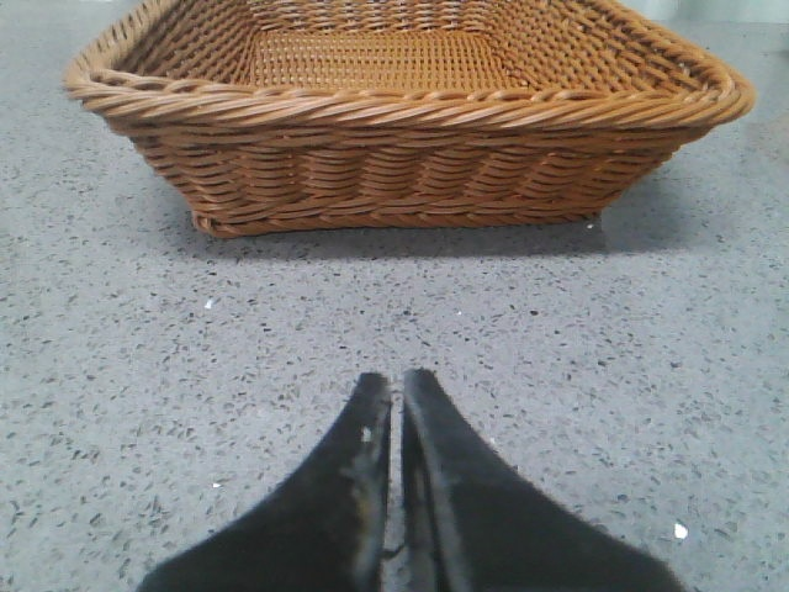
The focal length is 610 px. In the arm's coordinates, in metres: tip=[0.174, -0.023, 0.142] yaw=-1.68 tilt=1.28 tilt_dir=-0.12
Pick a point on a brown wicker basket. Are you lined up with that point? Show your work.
Brown wicker basket: pixel (407, 162)
Where the gripper would land if it went straight down: (379, 550)
Error right in the image ≈ 0.005 m
Error up in the image ≈ 0.121 m
Image right, in the arm's axes = (cos(yaw), sin(yaw)) = (cos(-1.68), sin(-1.68)) = (-0.109, -0.994)
Image up, in the arm's axes = (-sin(yaw), cos(yaw)) = (0.994, -0.109)
Move = error right × image right + error up × image up = 0.005 × (-0.109, -0.994) + 0.121 × (0.994, -0.109) = (0.120, -0.018) m
Target = tip + move = (0.174, -0.023) + (0.120, -0.018) = (0.294, -0.041) m
Length of the move = √(0.120² + (-0.018)²) = 0.121 m
Lined up (within 0.02 m)? 0.121 ≥ 0.02, so no
